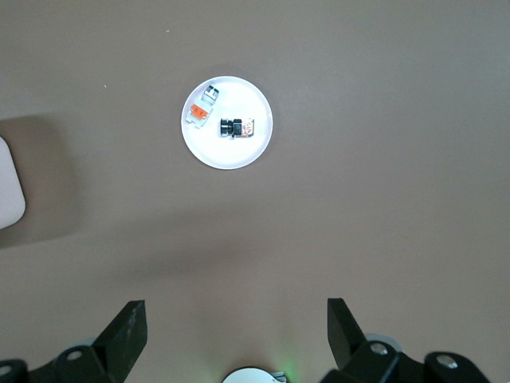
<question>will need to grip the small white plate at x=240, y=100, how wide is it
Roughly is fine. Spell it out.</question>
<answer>Eighteen centimetres</answer>
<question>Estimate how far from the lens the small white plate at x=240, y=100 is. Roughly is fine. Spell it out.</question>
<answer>Sixty-three centimetres</answer>
